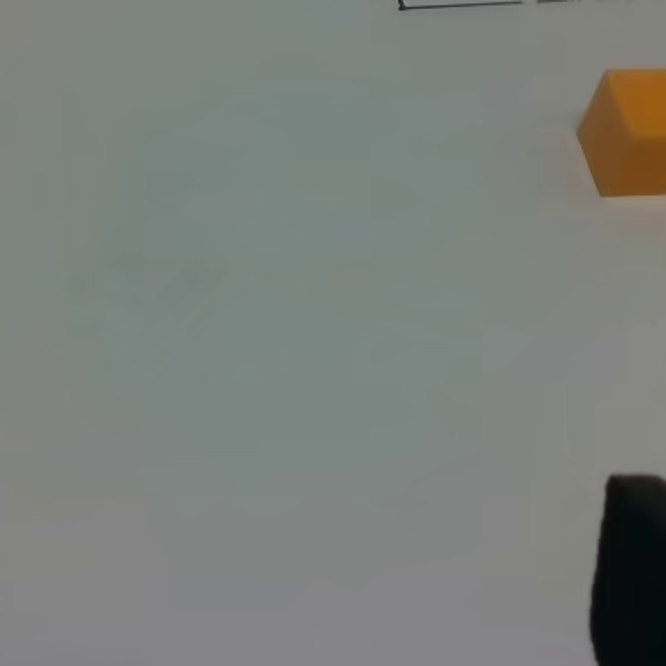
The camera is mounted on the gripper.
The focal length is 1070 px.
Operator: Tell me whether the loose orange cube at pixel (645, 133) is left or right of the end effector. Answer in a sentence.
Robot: The lateral correction needed for the loose orange cube at pixel (645, 133) is to the right.
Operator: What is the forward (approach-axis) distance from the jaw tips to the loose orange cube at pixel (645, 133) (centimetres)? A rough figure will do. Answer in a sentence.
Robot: The approach-axis offset between the TCP and the loose orange cube at pixel (645, 133) is 34 centimetres.
